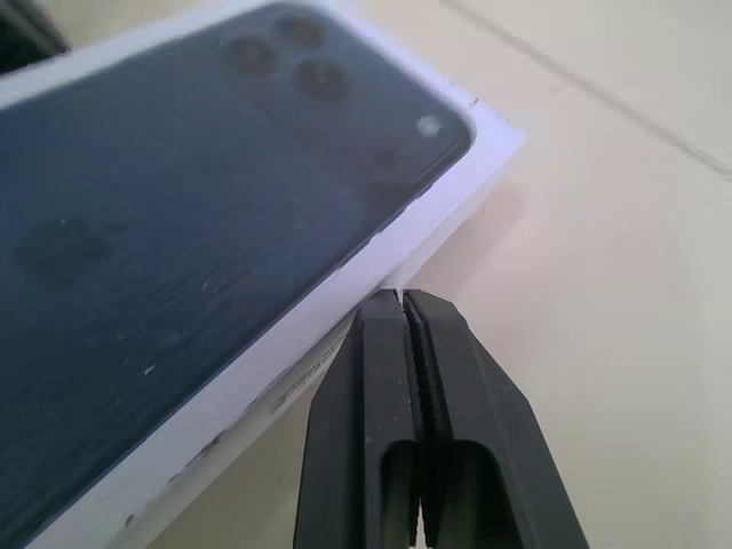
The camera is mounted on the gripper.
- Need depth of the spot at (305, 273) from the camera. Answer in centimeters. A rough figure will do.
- approximately 9 centimeters
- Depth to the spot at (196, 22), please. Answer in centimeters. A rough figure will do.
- approximately 12 centimeters
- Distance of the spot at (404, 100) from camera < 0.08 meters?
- no
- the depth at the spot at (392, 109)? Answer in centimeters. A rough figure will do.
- approximately 13 centimeters
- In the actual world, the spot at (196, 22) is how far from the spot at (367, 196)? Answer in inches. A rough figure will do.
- approximately 3 inches
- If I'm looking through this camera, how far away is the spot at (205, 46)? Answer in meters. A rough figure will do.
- approximately 0.12 meters
